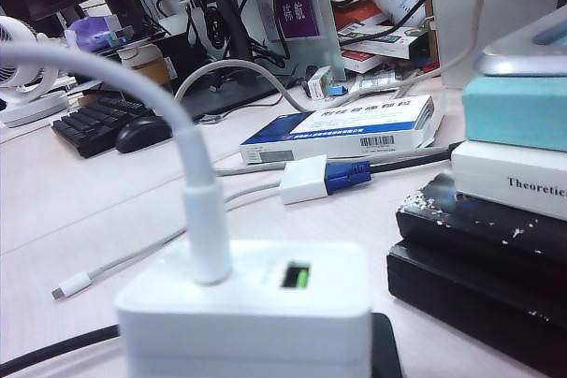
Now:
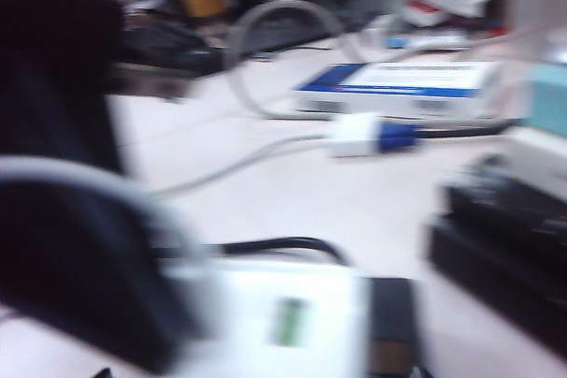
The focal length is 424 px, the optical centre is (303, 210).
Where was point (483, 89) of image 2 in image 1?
[422, 120]
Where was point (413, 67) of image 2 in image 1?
[354, 109]
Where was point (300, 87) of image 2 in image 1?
[248, 141]
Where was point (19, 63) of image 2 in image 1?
moved
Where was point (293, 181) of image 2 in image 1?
[248, 233]
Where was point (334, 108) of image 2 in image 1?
[283, 156]
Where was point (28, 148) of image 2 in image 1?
moved
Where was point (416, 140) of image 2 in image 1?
[364, 177]
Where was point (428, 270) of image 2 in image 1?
[395, 303]
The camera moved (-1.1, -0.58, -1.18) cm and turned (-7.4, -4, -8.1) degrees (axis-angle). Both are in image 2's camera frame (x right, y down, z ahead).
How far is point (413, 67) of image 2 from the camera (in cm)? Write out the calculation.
Match in image 1: (354, 109)
Lens distortion: small
With the camera's turn undone = (354, 109) rotated by (7.4, 4, 8.1) degrees = (405, 58)
Shift in y = 58 - 67 = -9 px, too small to triangulate
Estimated depth ~ 46.3 cm
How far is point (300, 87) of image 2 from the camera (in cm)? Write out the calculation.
Match in image 1: (248, 141)
Lens distortion: small
With the camera's turn undone = (248, 141) rotated by (7.4, 4, 8.1) degrees = (291, 79)
Shift in x = 291 - 300 = -9 px, too small to triangulate
Estimated depth ~ 47.5 cm
